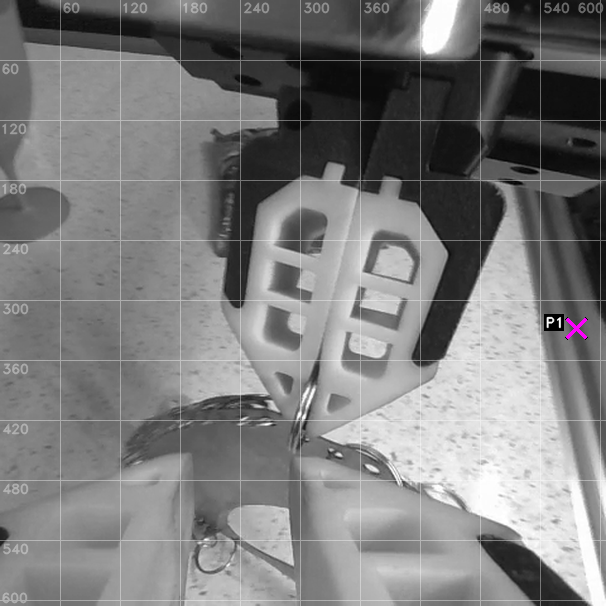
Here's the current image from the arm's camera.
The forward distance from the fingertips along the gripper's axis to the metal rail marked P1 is 24 centimeters.
